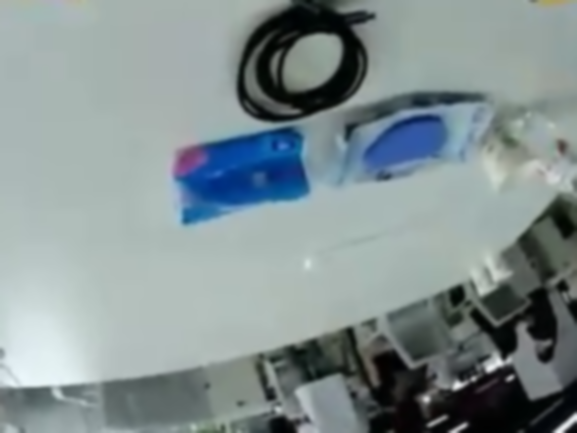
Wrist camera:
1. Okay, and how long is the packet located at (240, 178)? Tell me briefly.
5.0 inches or so.
